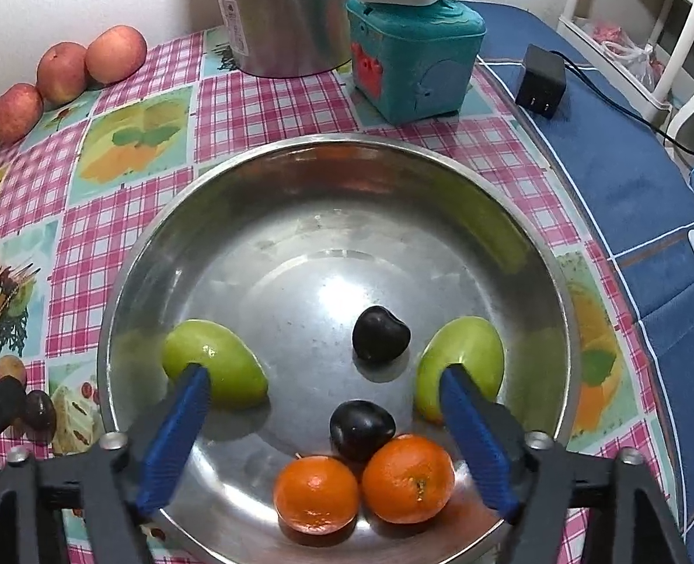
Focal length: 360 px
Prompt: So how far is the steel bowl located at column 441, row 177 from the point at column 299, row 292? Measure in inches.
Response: around 4 inches

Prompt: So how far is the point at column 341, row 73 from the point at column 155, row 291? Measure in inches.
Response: around 9 inches

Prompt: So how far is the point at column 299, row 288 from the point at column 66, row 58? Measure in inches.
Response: around 16 inches

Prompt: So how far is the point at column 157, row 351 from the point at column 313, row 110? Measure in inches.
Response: around 8 inches

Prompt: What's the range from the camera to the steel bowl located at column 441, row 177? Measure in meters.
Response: around 0.19 meters

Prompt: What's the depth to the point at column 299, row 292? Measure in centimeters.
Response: around 20 centimeters

